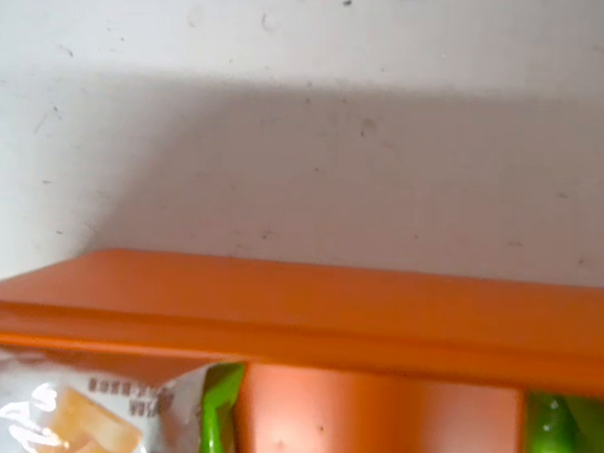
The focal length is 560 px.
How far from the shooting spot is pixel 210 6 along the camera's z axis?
135 millimetres

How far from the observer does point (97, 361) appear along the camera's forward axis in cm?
11.5

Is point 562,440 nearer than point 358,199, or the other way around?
point 562,440

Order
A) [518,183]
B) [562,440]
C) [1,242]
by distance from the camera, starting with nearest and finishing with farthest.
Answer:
[562,440] → [518,183] → [1,242]

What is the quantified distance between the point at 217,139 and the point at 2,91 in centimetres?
5.4

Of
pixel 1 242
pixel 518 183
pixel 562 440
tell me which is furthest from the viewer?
pixel 1 242

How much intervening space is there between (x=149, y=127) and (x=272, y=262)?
42 mm

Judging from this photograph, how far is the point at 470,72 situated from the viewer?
0.126 m

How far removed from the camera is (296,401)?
5.57 inches

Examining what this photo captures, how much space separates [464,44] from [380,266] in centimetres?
4.9

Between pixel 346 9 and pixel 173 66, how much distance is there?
42 mm

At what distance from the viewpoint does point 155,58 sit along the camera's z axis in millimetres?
138

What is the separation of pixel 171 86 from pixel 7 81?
41mm

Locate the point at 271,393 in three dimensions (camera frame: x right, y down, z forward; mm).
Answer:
(-7, 41, 142)

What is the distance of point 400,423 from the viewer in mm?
137

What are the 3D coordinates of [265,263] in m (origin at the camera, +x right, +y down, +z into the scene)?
(-0.008, 0.009, 0.137)

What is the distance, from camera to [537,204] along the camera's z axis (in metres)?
0.126

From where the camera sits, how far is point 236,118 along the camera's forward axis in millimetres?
136

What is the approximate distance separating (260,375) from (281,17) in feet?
0.261

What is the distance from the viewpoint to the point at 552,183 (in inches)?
4.91

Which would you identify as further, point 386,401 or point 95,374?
point 386,401

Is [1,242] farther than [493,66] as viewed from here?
Yes

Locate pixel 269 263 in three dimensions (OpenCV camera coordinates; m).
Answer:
(-0.007, 0.009, 0.137)
